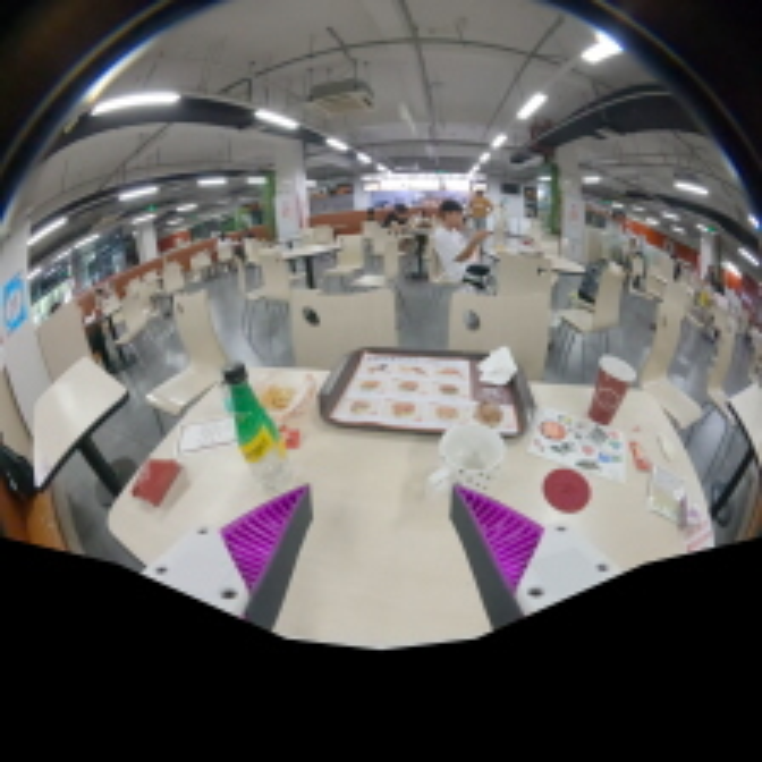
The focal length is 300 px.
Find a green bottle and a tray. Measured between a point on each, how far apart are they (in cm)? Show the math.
Green bottle: at (246, 416), depth ~ 35.0 cm
Tray: at (423, 389), depth ~ 64.1 cm
Difference in the image plane ~ 26.3 cm
Depth difference = 64.1 - 35.0 = 29.1 cm
Straight-line distance = sqrt(difference in the image plane**2 + depth difference**2) = sqrt(26.3**2 + 29.1**2) = 39.2 cm
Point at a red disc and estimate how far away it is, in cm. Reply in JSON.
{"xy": [566, 491], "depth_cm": 38.7}
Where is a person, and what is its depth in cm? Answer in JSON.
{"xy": [447, 239], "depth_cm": 238.1}
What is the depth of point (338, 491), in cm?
43.6
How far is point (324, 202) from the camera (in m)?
6.68
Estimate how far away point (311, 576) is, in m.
0.31
